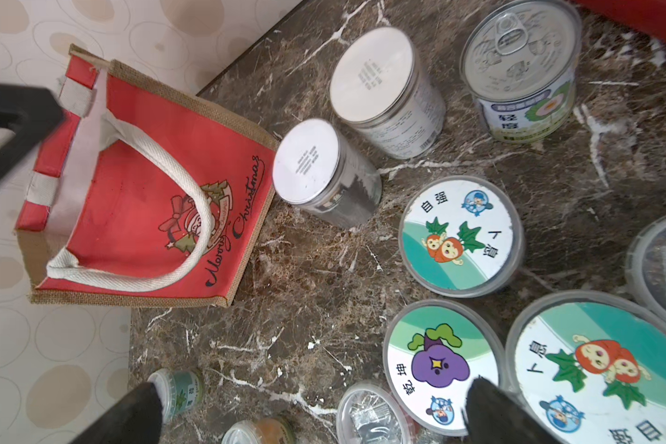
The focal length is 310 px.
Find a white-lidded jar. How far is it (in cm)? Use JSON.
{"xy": [387, 101], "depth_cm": 26.6}
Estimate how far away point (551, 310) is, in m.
0.187
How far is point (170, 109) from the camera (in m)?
0.329
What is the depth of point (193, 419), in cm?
50.6
